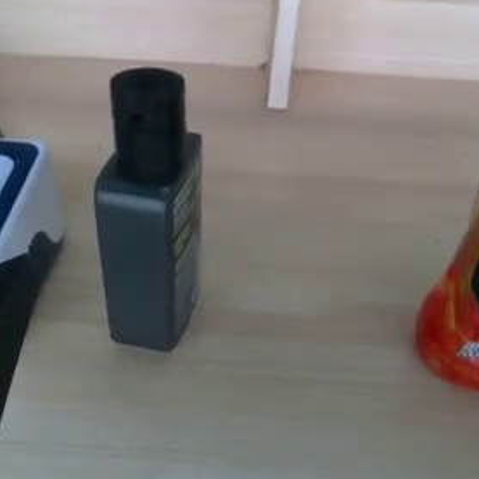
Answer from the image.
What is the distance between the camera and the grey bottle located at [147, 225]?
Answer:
254 mm
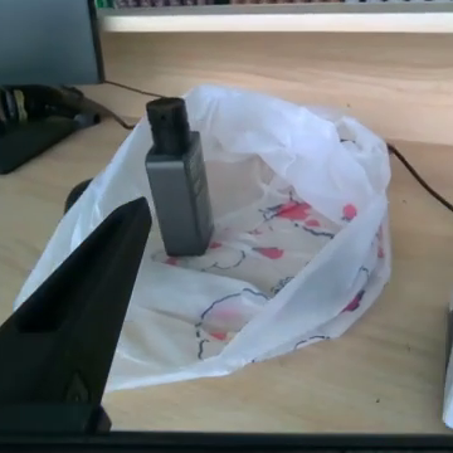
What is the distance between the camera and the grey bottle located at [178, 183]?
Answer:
339 mm
